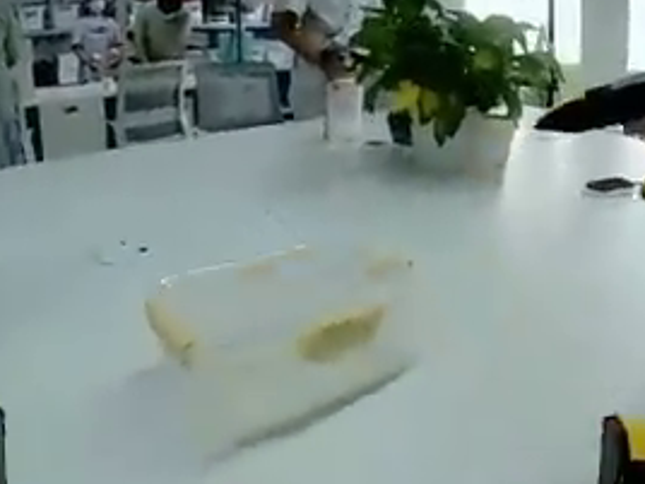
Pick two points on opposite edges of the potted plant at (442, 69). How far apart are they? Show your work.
Real span ≈ 31.9 cm
Edges: (366, 18), (516, 119)
Span in pixels = √((516 - 366)² + (119 - 18)²) = 181 px
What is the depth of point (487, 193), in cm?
79.3
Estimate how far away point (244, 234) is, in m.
0.626
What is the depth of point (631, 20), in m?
4.360
